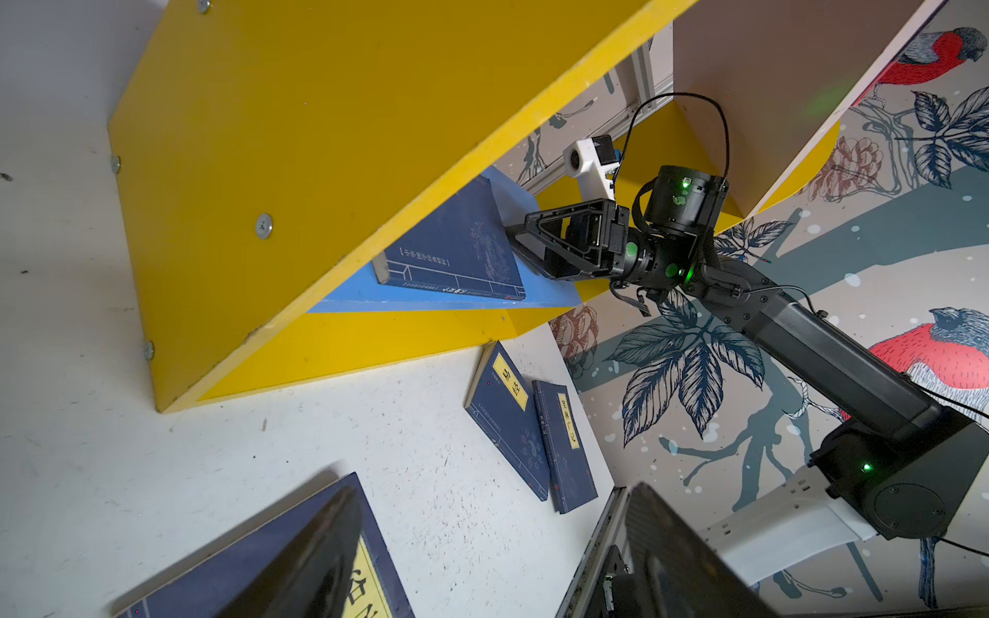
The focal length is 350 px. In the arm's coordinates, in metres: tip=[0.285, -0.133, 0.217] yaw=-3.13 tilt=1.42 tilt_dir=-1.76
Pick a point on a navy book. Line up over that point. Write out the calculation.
Navy book: pixel (499, 404)
Where the gripper would land: (172, 616)
Error right in the picture: about 0.262 m
Error up in the picture: about 0.244 m
Picture right, in the arm's axes = (cos(yaw), sin(yaw)) = (cos(-3.13), sin(-3.13)) = (-1.000, -0.012)
Picture up, in the arm's axes = (-sin(yaw), cos(yaw)) = (0.012, -1.000)
Move = error right * picture right + error up * picture up = 0.262 * (-1.000, -0.012) + 0.244 * (0.012, -1.000) = (-0.259, -0.247) m
Goal = tip + move = (0.285, -0.133) + (-0.259, -0.247) = (0.026, -0.380) m
Length of the move = sqrt((-0.259)^2 + (-0.247)^2) = 0.358 m
Lined up before the move (within 0.02 m)? 0.358 >= 0.02, so no
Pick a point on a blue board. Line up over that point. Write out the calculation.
Blue board: pixel (362, 294)
Where the gripper would land: (172, 616)
Error right in the picture: about -0.029 m, ignoring height (the point only appears right of the landing spot because of the viewpoint)
Error up in the picture: about 0.099 m
Picture right, in the arm's axes = (cos(yaw), sin(yaw)) = (cos(-3.13), sin(-3.13)) = (-1.000, -0.012)
Picture up, in the arm's axes = (-sin(yaw), cos(yaw)) = (0.012, -1.000)
Move = error right * picture right + error up * picture up = -0.029 * (-1.000, -0.012) + 0.099 * (0.012, -1.000) = (0.030, -0.099) m
Goal = tip + move = (0.285, -0.133) + (0.030, -0.099) = (0.315, -0.232) m
Length of the move = sqrt(0.030^2 + (-0.099)^2) = 0.103 m
Lined up before the move (within 0.02 m)? 0.103 >= 0.02, so no
